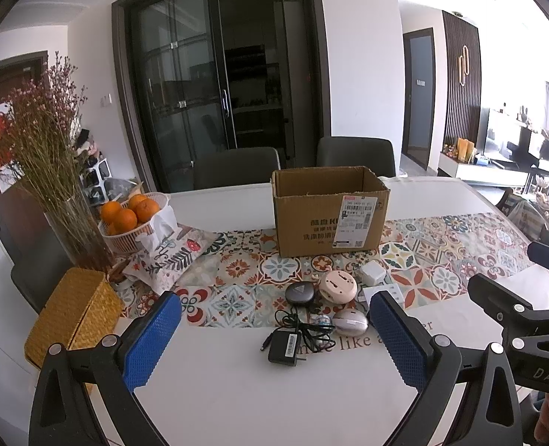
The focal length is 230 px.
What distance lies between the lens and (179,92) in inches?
57.19

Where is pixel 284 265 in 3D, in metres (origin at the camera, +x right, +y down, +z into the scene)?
(0.021, 0.093, 0.499)

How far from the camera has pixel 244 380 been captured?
0.953 ft

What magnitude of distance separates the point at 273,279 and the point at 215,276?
0.429 feet

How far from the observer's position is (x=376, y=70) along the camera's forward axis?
1256 mm

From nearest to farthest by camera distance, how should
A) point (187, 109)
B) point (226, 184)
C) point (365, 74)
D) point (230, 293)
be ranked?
1. point (230, 293)
2. point (226, 184)
3. point (365, 74)
4. point (187, 109)

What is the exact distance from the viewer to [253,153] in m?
0.89

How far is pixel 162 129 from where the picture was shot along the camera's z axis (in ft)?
5.29

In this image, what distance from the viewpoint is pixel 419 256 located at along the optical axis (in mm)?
468

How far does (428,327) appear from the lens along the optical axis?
1.032 feet

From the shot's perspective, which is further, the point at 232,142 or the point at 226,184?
the point at 232,142

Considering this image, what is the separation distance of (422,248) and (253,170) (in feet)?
2.21

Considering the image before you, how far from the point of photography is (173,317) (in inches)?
3.85

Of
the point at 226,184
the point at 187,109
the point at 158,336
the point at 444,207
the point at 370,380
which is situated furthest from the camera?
the point at 187,109

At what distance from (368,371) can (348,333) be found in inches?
2.89

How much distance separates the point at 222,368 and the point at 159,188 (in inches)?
76.28

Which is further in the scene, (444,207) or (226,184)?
(226,184)

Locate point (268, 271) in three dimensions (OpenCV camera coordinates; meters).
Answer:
(-0.014, 0.104, 0.488)

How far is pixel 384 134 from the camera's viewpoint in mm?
1538

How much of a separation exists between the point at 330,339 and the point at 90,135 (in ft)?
7.51

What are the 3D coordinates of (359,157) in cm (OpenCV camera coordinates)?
(39.3, -30.8, 98.2)

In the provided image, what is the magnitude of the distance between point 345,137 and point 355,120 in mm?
670

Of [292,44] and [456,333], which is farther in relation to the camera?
[292,44]
